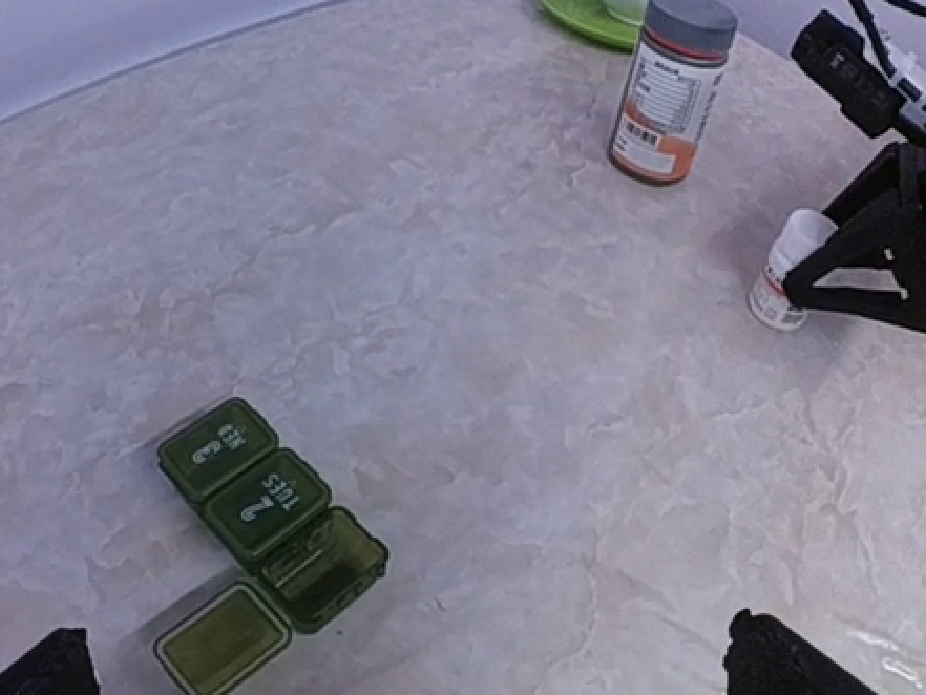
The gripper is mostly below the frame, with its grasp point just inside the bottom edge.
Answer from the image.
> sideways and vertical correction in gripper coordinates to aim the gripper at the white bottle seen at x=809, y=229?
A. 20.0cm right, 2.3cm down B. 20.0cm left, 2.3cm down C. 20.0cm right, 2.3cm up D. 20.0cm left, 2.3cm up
A. 20.0cm right, 2.3cm down
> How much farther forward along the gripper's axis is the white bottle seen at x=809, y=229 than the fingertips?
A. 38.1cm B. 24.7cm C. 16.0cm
B. 24.7cm
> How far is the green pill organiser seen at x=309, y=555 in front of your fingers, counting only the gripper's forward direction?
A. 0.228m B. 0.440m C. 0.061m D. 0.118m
D. 0.118m
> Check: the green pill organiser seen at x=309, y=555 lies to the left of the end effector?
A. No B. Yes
B. Yes
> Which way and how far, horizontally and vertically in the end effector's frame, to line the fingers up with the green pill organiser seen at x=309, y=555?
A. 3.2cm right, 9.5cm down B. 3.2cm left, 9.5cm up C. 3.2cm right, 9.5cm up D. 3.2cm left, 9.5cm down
D. 3.2cm left, 9.5cm down
